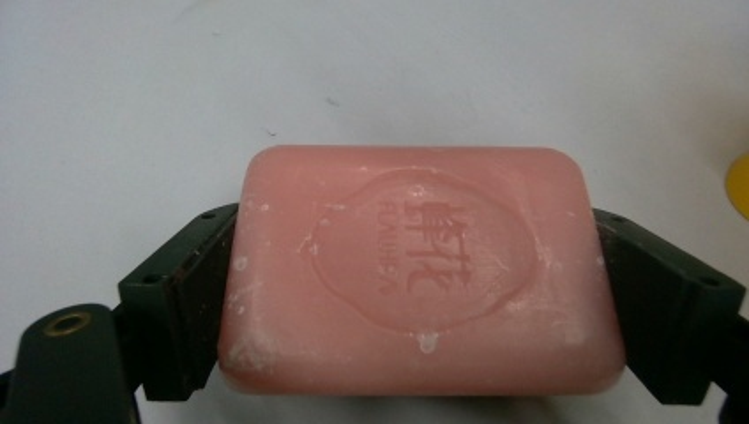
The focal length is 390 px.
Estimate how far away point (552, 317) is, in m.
0.068
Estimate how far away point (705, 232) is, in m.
0.109
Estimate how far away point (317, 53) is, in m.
0.136
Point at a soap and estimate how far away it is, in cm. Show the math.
Pixel: (416, 265)
Endpoints: (230, 271), (605, 271)
Size in pixels = 605 − 230 = 375 px
Real size ≈ 7.3 cm
Depth = focal length × real size ÷ size in pixels = 390 × 7.3 ÷ 375 = 7.6 cm
